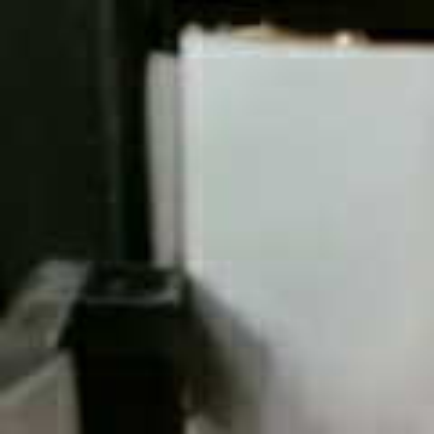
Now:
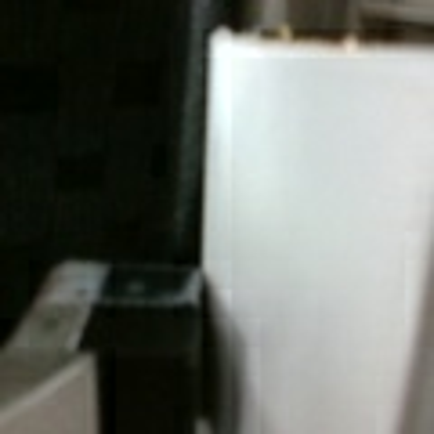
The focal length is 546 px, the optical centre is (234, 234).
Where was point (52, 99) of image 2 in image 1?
out of view
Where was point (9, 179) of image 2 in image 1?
out of view
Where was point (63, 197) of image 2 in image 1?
out of view
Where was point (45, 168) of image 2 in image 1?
out of view
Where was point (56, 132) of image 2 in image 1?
out of view
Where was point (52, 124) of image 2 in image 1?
out of view
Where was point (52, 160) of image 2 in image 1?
out of view
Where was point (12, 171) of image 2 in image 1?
out of view
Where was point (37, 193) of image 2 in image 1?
out of view
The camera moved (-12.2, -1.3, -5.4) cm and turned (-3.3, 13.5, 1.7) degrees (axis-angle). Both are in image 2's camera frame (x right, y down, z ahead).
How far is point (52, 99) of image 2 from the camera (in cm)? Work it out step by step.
Match in image 1: out of view, so can't triangulate
Estimated depth ≈ 33.2 cm
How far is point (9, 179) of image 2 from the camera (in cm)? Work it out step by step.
Match in image 1: out of view, so can't triangulate
Estimated depth ≈ 34.2 cm
